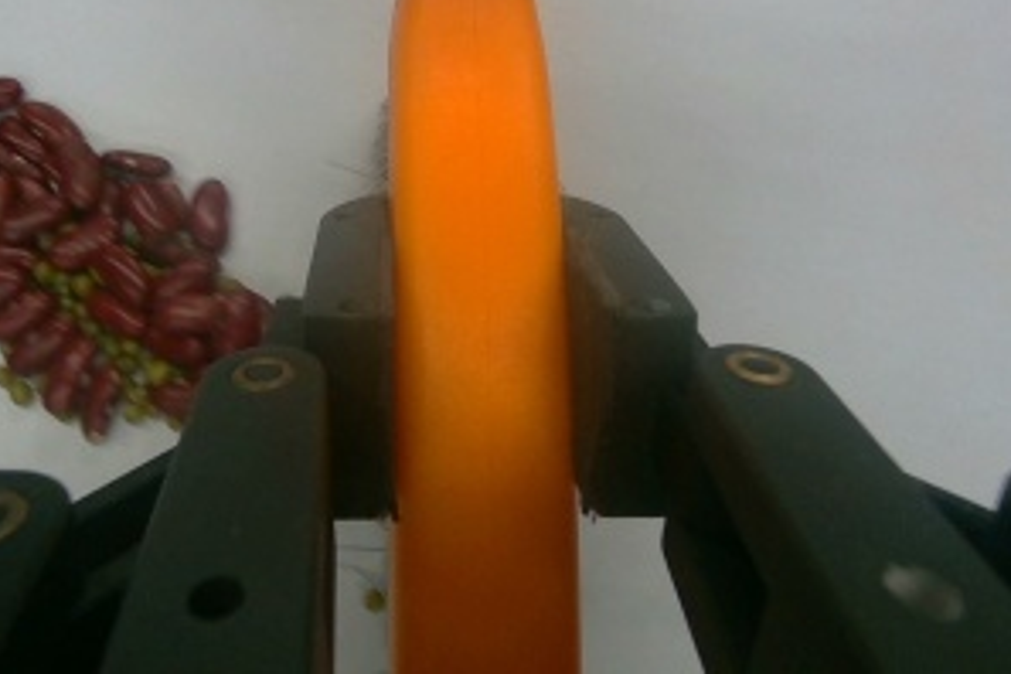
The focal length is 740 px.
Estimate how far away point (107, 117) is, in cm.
17.1
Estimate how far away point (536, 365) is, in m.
0.085
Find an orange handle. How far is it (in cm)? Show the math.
Position in the image: (485, 539)
Edge pixels: (396, 265), (559, 265)
Size in the image = 559 - 396 = 163 px
Physical size: about 1.9 cm
Depth = focal length * physical size / size in the image = 740 * 1.9 / 163 = 8.6 cm
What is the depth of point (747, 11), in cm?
18.1
